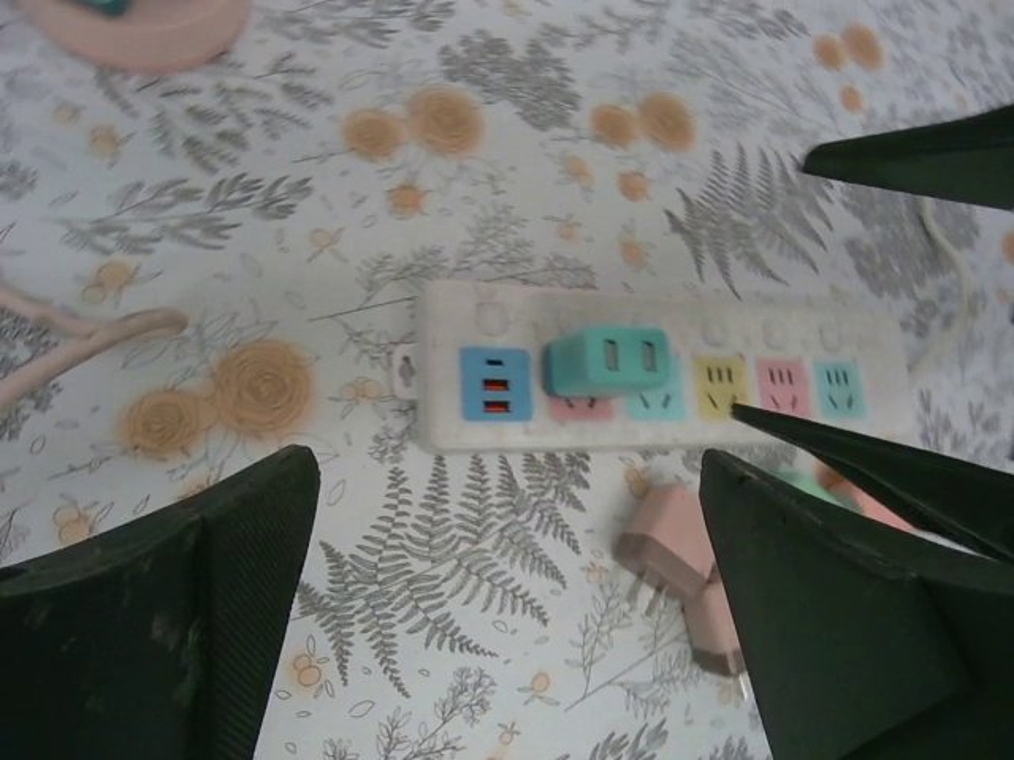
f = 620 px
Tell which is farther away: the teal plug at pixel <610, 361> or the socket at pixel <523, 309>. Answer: the socket
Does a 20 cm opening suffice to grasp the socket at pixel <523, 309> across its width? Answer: yep
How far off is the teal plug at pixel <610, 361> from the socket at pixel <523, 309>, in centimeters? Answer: 6.0 cm
